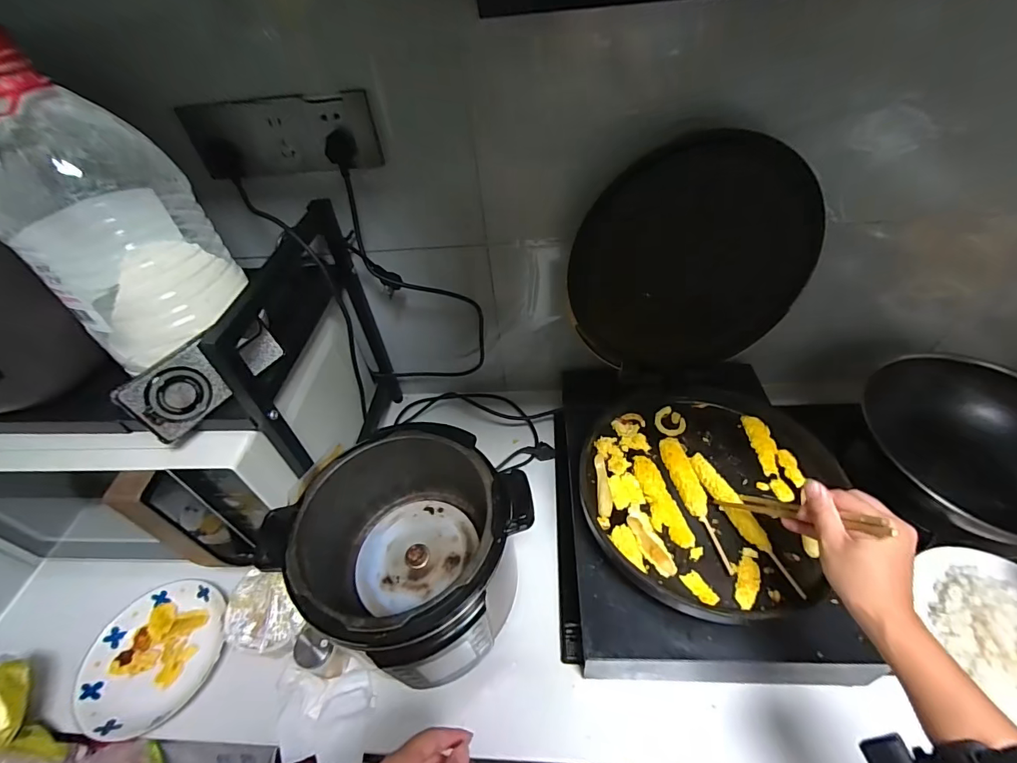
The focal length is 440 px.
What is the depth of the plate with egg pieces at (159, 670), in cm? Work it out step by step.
Endpoints: (80, 732), (222, 591)
Physical size ≈ 28.3 cm
Size in pixels = √((222 − 80)² + (732 − 591)²) = 200 px
Distance = focal length × physical size / size in pixels = 440 × 28.3 / 200 = 62.3 cm
